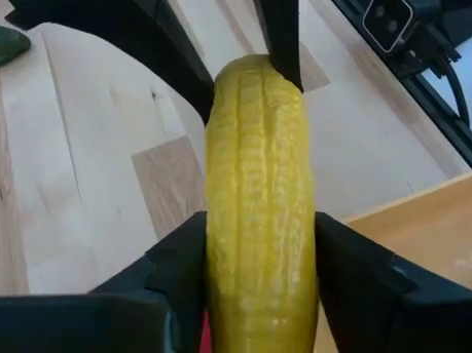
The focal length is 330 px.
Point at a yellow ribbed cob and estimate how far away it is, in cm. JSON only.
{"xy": [259, 179], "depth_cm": 9.1}
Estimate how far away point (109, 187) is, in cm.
24.4
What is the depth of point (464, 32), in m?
0.573
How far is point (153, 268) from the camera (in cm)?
6.8
